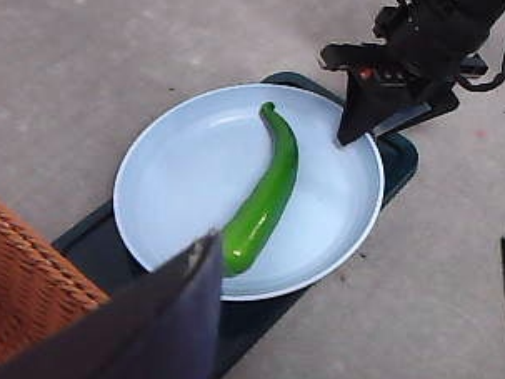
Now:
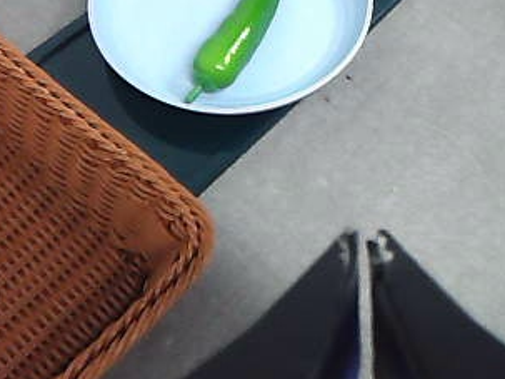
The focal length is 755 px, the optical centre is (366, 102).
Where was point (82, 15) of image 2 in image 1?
[107, 202]
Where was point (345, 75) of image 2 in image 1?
[360, 254]
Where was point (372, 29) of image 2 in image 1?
[385, 206]
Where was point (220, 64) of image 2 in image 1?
[238, 249]
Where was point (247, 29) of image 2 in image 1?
[264, 213]
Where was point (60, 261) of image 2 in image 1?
out of view
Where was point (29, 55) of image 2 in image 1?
[55, 244]
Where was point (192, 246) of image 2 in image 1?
out of view
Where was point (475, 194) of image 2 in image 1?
[494, 377]
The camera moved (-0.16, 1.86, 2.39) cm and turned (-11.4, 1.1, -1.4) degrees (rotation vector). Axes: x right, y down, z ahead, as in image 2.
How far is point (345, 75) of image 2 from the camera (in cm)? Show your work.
Match in image 1: (360, 254)
Lens distortion: small
With the camera's turn undone = (360, 254) rotated by (11.4, -1.1, 1.4) degrees = (344, 101)
Parallax in y = 101 - 75 = 26 px
Pixels from centre = 101 - 102 = -1 px
Depth = (focal length * move down - pixels from centre * move ahead) / parallax = (755 * 1.86 - (-1) * 2.39) / 26 = (1404.3 - (-2.39)) / 26 = 1406.69 / 26 = 54.1 cm
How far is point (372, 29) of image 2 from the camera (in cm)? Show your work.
Match in image 1: (385, 206)
Lens distortion: small
With the camera's turn undone = (385, 206) rotated by (11.4, -1.1, 1.4) degrees = (370, 55)
Parallax in y = 55 - 29 = 26 px
Pixels from centre = 55 - 102 = -47 px
Depth = (focal length * move down - pixels from centre * move ahead) / parallax = (755 * 1.86 - (-47) * 2.39) / 26 = (1404.3 - (-112.33)) / 26 = 1516.63 / 26 = 58.3 cm
